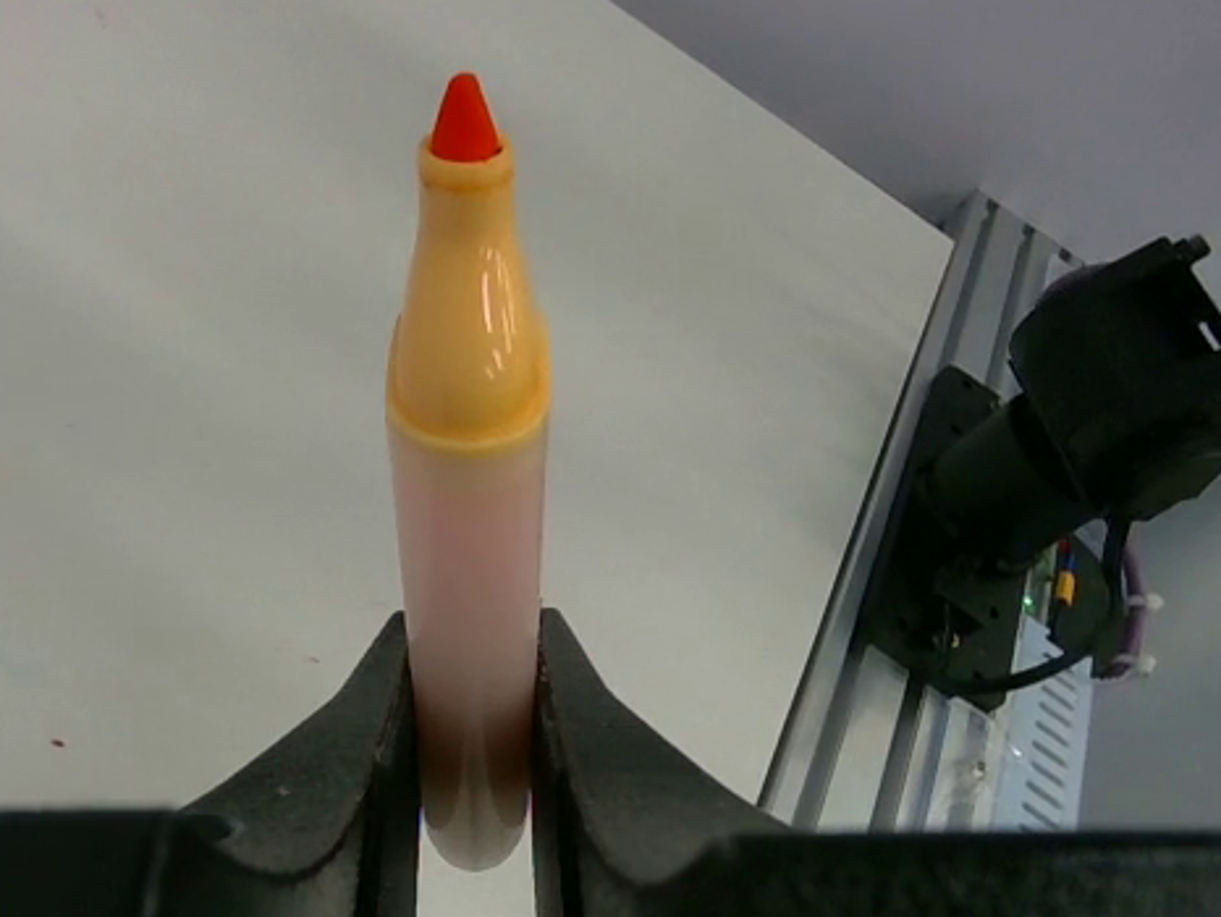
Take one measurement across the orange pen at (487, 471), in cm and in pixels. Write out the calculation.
Actual span ≈ 1.3 cm
Edge pixels: (394, 471), (543, 471)
Apparent span = 543 − 394 = 149 px
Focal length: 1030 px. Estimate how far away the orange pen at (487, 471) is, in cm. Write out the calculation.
Distance from the camera = focal length × actual span ÷ apparent span = 1030 × 1.3 ÷ 149 = 9.0 cm
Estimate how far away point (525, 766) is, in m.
0.125
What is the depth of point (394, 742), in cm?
10.0
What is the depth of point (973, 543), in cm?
46.4
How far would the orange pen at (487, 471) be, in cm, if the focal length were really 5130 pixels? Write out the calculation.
Distance from the camera = focal length × actual span ÷ apparent span = 5130 × 1.3 ÷ 149 = 44.8 cm
